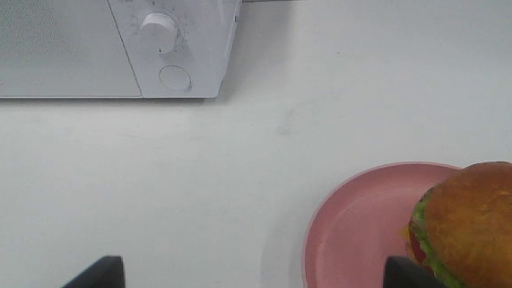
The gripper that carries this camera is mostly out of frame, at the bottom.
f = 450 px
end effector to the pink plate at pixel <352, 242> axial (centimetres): 24.0
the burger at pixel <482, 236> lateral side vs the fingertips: right
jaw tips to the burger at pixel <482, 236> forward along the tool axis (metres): 0.134
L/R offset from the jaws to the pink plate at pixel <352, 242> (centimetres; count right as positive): 9.1
